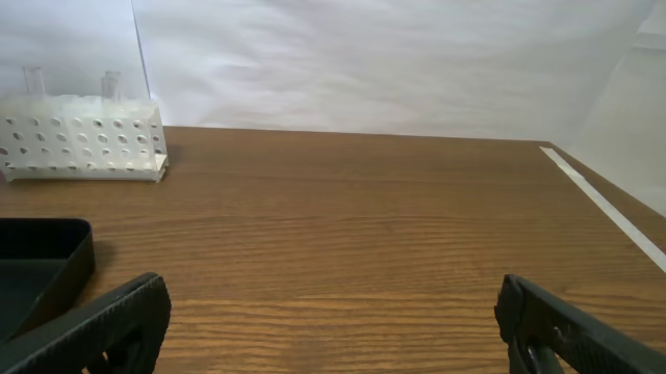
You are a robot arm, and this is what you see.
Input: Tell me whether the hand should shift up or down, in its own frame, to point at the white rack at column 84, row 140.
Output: Move down.
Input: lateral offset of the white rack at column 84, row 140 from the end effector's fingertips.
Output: Close to 30.8 centimetres to the left.
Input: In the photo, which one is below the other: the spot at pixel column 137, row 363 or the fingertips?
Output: The spot at pixel column 137, row 363 appears below the fingertips in the photo.
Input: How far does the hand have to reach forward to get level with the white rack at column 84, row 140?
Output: About 31.4 centimetres, forward only.
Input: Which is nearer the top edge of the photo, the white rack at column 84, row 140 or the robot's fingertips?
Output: The white rack at column 84, row 140 is closer to the top edge than the robot's fingertips.
